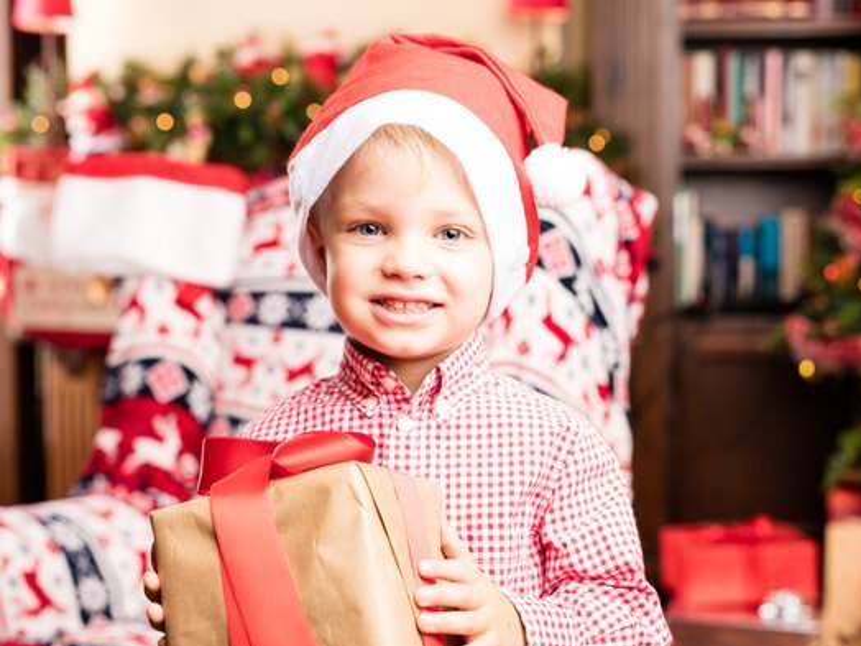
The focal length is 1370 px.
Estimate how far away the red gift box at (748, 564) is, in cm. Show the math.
Endpoints: (660, 575), (820, 558)
Physical size ≈ 34.2 cm
Size in the image = √((820 − 660)² + (575 − 558)²) = 161 px
Depth = focal length × physical size / size in the image = 1370 × 34.2 / 161 = 291.0 cm
